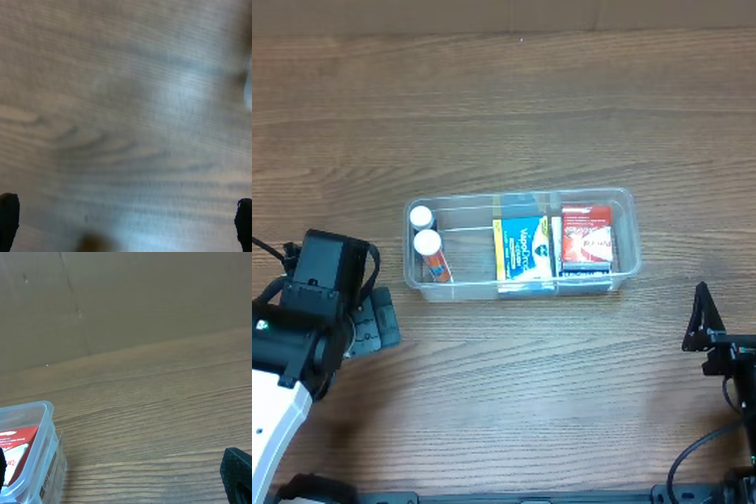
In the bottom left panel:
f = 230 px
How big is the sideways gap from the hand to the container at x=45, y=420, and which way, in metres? Left: 0.078 metres.
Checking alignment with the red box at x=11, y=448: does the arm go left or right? Left.
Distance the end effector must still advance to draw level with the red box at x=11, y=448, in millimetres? About 135 millimetres.
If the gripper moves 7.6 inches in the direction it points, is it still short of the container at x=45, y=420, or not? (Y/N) N.
